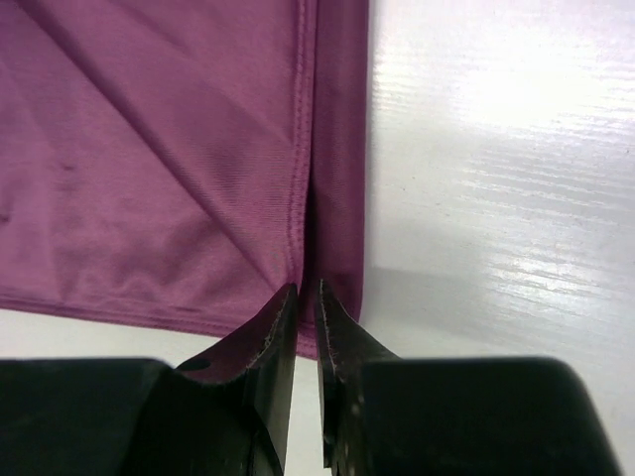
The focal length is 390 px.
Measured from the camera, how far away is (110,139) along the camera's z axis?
187mm

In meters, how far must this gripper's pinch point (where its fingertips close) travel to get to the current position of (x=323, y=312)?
0.041

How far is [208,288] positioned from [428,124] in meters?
0.128

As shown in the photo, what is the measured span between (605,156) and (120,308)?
0.766 ft

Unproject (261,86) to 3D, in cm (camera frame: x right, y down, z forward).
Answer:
(-2.4, -6.3, 16.0)

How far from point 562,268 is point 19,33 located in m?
0.261

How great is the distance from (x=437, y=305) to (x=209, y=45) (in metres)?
0.146

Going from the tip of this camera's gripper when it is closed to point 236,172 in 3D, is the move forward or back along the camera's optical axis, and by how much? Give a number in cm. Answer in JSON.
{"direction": "forward", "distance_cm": 2.1}

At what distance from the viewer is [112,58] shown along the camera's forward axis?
17.2cm

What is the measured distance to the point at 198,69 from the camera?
167mm

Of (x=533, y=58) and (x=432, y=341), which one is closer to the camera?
(x=533, y=58)

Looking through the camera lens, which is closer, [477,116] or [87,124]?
[477,116]

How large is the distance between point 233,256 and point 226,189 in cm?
3.4

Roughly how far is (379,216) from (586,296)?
87mm

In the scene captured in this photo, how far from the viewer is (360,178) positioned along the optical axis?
16.0 centimetres

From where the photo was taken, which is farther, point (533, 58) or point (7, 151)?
point (7, 151)

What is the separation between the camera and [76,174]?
0.647 feet

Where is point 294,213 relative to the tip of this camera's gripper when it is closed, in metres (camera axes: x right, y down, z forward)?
(-0.006, -0.031, 0.018)

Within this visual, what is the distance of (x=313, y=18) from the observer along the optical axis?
145 millimetres

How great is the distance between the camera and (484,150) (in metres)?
0.148

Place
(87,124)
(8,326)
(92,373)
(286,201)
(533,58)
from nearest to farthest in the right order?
(92,373), (533,58), (286,201), (87,124), (8,326)

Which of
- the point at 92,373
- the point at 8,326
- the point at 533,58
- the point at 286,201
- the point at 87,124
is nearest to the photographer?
the point at 92,373

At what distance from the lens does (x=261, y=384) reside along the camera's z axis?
0.071 m

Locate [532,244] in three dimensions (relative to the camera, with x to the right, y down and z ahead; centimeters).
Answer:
(8.3, 0.1, 15.2)

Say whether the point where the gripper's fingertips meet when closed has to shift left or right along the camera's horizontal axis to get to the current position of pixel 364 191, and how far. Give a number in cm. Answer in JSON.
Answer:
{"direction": "right", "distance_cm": 2.4}

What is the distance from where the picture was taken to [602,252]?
0.147m

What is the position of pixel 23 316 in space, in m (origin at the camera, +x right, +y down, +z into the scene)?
(-0.180, 0.046, 0.236)
